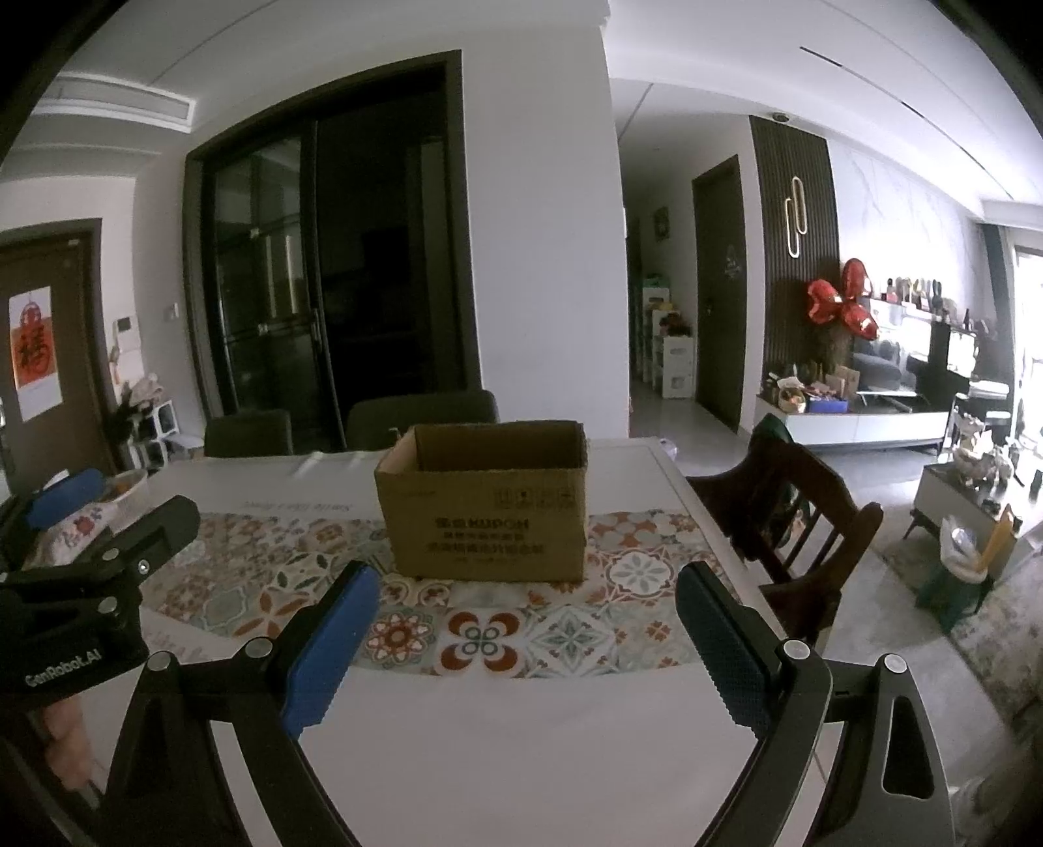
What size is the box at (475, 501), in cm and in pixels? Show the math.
True span ≈ 22.4 cm
Opposite edges: (379, 501), (585, 501)
Apparent span = 585 - 379 = 206 px
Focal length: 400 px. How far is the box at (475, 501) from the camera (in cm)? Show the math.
Distance = focal length * true span / apparent span = 400 * 22.4 / 206 = 43.5 cm
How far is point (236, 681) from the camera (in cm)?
5.6
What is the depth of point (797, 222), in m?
1.795
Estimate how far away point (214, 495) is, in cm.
70.1
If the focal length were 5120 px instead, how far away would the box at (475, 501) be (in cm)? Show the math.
Distance = focal length * true span / apparent span = 5120 * 22.4 / 206 = 556.7 cm
